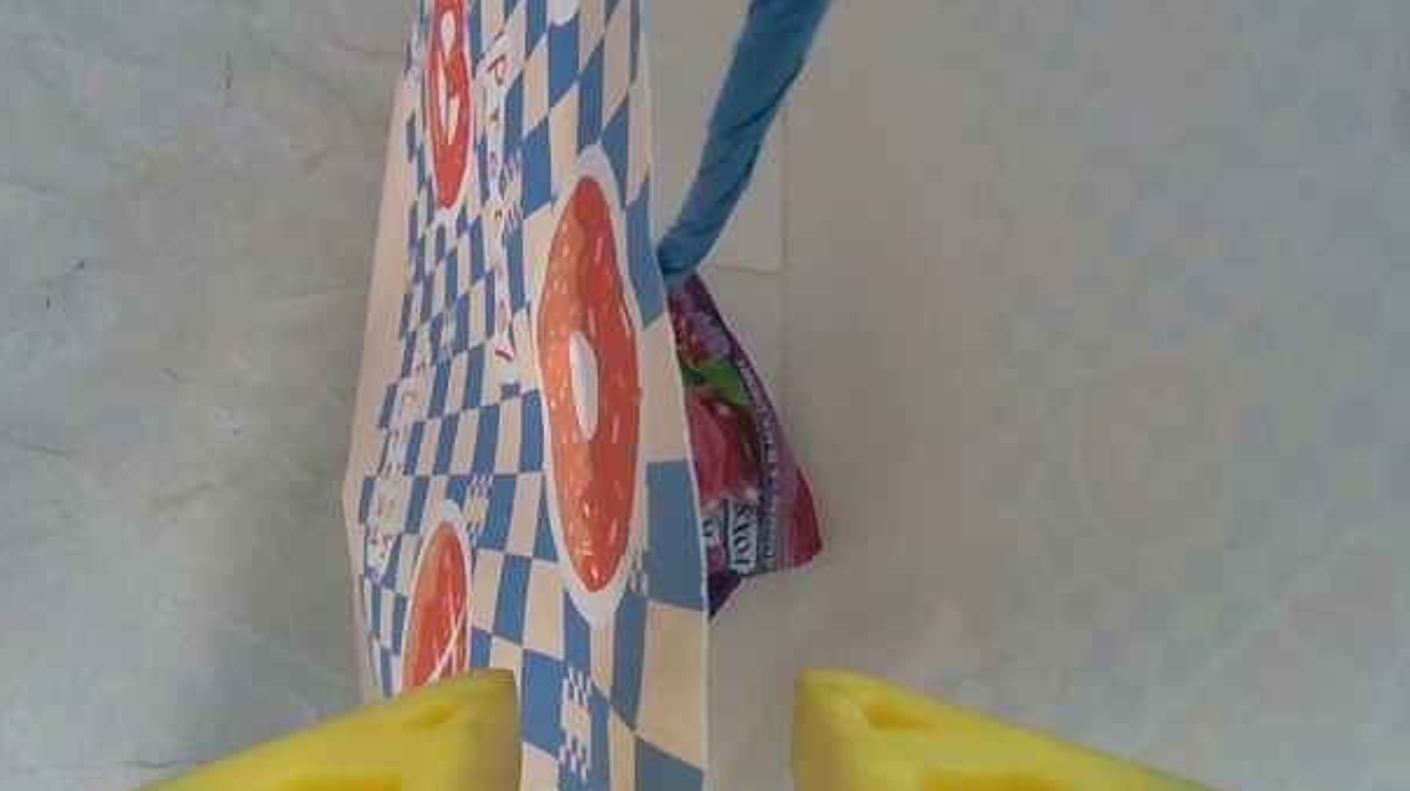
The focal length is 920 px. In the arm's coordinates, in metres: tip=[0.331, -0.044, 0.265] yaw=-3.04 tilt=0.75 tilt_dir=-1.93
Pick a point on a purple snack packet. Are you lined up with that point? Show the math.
Purple snack packet: pixel (734, 451)
Going straight down, the gripper lands at: (617, 702)
Offset right in the image ≈ 0.117 m
Offset up in the image ≈ 0.054 m
Image right, in the arm's axes = (cos(yaw), sin(yaw)) = (cos(-3.04), sin(-3.04)) = (-0.995, -0.101)
Image up, in the arm's axes = (-sin(yaw), cos(yaw)) = (0.101, -0.995)
Move = offset right × image right + offset up × image up = 0.117 × (-0.995, -0.101) + 0.054 × (0.101, -0.995) = (-0.111, -0.066) m
Target = tip + move = (0.331, -0.044) + (-0.111, -0.066) = (0.220, -0.110) m
Distance to move = √((-0.111)² + (-0.066)²) = 0.129 m
Lined up (within 0.02 m)? 0.129 ≥ 0.02, so no
